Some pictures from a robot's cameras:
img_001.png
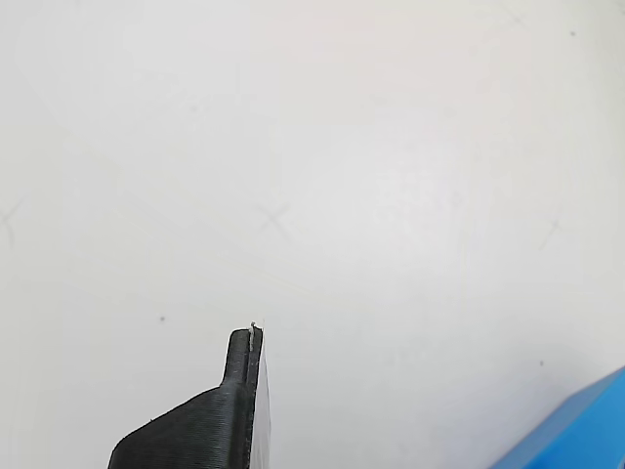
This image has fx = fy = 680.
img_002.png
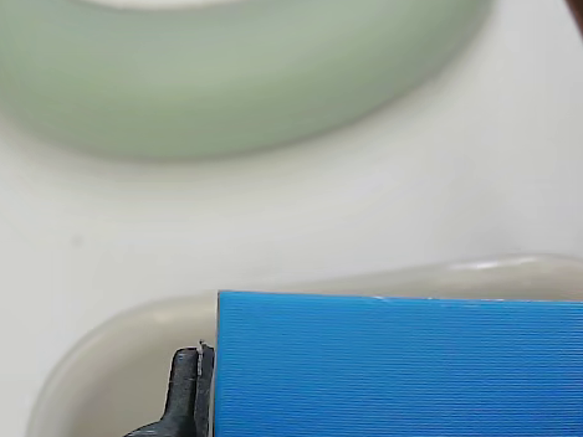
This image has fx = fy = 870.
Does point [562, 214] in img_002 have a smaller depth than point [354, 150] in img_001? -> no
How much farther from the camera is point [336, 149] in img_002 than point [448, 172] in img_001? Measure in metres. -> 0.10 metres
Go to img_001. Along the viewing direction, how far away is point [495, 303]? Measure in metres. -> ~0.26 metres
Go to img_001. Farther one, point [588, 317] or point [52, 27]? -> point [52, 27]
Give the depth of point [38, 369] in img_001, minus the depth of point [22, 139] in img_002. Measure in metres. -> -0.16 metres
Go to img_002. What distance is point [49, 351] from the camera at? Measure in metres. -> ~0.33 metres
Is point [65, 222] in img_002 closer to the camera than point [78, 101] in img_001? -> no
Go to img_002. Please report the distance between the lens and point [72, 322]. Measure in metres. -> ~0.34 metres
